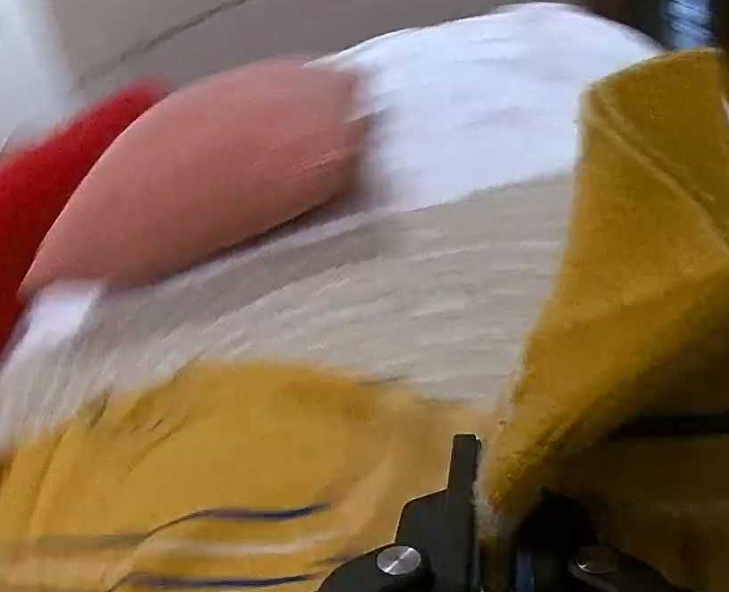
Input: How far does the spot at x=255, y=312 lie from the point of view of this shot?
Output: 19.0 inches
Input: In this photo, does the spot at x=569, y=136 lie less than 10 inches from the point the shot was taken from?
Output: No
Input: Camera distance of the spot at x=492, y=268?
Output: 15.8 inches
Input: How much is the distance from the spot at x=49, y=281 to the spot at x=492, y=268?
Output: 19.4 inches
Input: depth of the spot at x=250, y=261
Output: 22.0 inches
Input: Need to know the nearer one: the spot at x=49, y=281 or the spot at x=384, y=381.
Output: The spot at x=384, y=381
